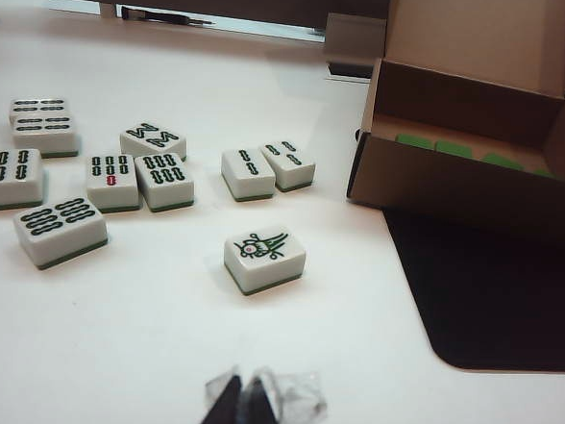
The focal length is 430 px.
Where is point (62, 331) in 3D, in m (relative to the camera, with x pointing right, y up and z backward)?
(-0.116, -0.063, -0.232)

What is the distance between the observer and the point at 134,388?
0.696ft

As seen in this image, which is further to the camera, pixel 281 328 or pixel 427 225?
pixel 427 225

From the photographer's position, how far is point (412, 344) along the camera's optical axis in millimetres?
254

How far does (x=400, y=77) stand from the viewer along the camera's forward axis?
0.47m

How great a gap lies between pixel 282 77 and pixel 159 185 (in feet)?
1.02

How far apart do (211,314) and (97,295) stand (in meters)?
0.07

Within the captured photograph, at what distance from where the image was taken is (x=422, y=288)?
0.29m

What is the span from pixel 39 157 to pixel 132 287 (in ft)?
0.45

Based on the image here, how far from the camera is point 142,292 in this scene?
259 millimetres

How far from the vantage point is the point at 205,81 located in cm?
52.1

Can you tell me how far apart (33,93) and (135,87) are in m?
0.10

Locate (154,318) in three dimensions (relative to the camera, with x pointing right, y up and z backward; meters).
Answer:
(-0.072, -0.060, -0.246)

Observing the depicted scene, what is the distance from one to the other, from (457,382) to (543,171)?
0.981ft

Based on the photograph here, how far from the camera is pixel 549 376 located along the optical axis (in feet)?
0.82

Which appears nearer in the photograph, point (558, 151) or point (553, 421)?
point (553, 421)

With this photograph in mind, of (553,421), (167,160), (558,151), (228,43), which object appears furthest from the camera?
(228,43)

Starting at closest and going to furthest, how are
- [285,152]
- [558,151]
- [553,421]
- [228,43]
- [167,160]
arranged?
[553,421]
[167,160]
[285,152]
[558,151]
[228,43]

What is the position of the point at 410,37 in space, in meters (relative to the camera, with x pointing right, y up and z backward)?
(0.140, 0.190, -0.481)

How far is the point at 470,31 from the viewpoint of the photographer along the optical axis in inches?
19.08

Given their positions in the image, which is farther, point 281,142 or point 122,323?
point 281,142

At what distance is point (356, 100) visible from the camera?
0.54 meters

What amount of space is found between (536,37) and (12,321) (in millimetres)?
545
